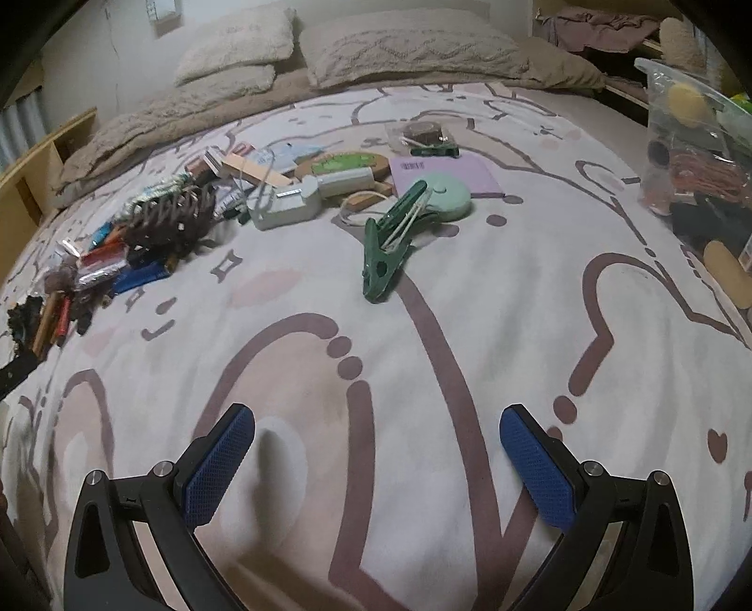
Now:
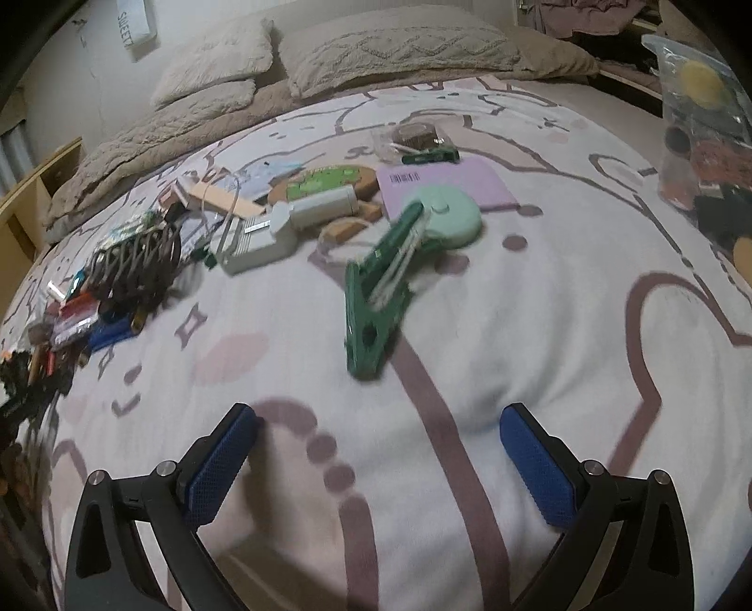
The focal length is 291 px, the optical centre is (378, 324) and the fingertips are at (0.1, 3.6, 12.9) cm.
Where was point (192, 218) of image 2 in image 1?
[221, 185]
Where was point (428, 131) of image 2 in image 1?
[434, 130]
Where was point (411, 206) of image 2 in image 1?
[418, 183]
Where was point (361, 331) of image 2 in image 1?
[375, 265]
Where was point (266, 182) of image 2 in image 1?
[291, 159]
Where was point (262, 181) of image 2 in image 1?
[288, 158]
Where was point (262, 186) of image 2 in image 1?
[288, 163]
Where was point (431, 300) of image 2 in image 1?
[427, 252]
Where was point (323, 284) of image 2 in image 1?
[345, 237]
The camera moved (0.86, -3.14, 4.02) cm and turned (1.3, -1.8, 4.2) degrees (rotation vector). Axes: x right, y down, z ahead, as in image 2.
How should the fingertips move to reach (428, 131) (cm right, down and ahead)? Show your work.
In image 1: (434, 130)
Lens distortion: too large to triangulate
Depth by eye ≈ 23.7 cm
Right of the camera ≈ 4.8 cm
Down from the camera ≈ -18.8 cm
Offset = (right, down, depth) - fingertips = (4.8, -18.8, 23.7) - (0.1, 3.6, 12.9) = (4.7, -22.4, 10.8) cm
Between the fingers? no
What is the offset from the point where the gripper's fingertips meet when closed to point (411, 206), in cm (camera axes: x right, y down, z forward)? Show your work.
In image 1: (418, 183)
Lens distortion: too large to triangulate
Depth by eye ≈ 13.4 cm
Right of the camera ≈ 1.6 cm
Down from the camera ≈ -5.8 cm
Offset = (right, down, depth) - fingertips = (1.6, -5.8, 13.4) - (0.1, 3.6, 12.9) = (1.5, -9.4, 0.5) cm
Between the fingers? no
